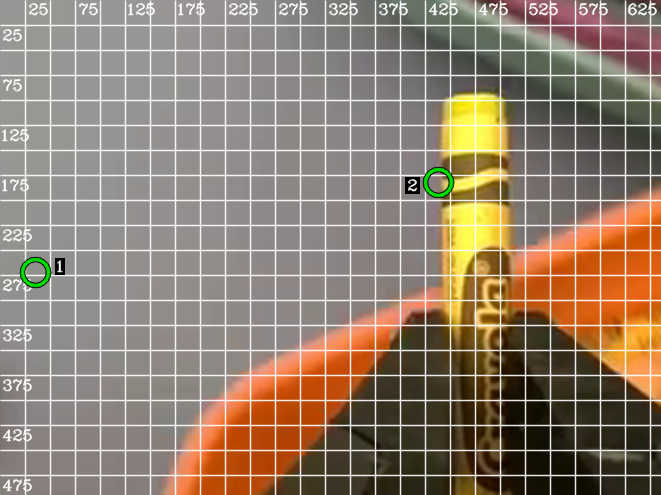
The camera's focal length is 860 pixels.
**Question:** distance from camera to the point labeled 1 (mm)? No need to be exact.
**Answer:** 215 mm

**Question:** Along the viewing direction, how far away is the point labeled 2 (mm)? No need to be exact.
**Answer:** 211 mm

